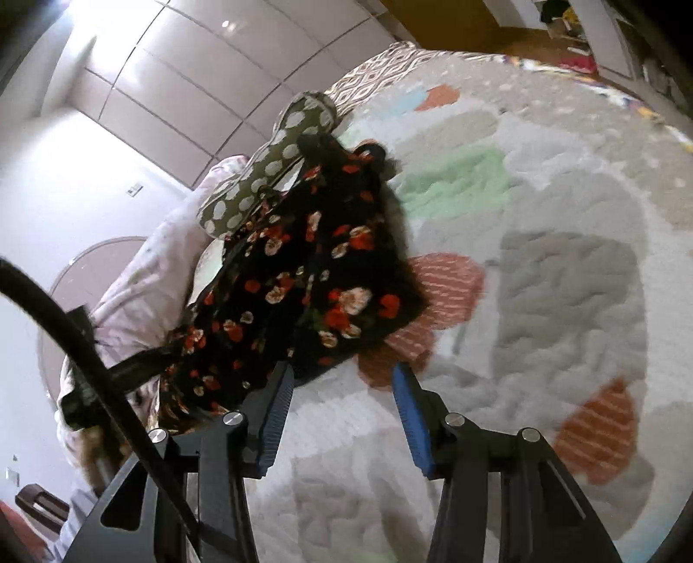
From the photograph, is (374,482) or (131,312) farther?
(131,312)

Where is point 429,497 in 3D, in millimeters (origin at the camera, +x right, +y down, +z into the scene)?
(38, 89, 88)

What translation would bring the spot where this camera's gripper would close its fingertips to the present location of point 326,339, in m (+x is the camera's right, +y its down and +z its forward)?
(-0.011, -0.012, 0.022)

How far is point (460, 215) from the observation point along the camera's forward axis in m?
0.154

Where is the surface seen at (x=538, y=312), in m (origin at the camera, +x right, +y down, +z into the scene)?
(0.088, 0.007, 0.097)

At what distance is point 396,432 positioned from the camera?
0.117 metres

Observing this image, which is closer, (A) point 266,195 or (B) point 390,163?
(B) point 390,163

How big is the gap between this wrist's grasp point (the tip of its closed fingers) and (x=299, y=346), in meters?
0.046

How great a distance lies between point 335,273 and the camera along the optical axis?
151 millimetres

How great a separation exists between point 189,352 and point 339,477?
0.568ft

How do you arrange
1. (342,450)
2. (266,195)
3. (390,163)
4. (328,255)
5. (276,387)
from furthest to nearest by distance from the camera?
(266,195) > (390,163) > (328,255) > (342,450) > (276,387)

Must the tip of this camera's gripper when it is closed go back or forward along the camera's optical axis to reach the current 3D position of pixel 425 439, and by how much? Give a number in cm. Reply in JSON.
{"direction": "back", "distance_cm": 6.0}

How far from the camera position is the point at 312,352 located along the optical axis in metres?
0.159

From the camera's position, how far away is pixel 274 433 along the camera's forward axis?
81 millimetres

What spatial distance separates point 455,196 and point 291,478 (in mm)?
219

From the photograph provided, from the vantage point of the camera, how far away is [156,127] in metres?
1.483

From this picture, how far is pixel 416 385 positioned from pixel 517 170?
0.497 ft

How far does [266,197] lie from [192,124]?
6.712ft

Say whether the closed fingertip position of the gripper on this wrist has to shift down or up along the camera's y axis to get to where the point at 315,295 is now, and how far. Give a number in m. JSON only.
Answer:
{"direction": "up", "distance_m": 0.037}

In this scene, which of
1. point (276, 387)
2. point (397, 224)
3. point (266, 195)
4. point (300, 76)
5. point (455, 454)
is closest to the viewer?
point (455, 454)

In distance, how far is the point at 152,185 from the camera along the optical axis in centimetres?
169.8

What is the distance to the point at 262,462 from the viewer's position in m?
0.065

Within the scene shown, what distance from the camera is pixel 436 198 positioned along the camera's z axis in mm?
176

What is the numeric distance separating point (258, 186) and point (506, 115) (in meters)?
0.484

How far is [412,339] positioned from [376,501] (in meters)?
0.089

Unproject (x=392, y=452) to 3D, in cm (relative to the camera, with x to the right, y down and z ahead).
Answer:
(2.4, 7.6, 11.3)

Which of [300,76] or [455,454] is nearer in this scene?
[455,454]
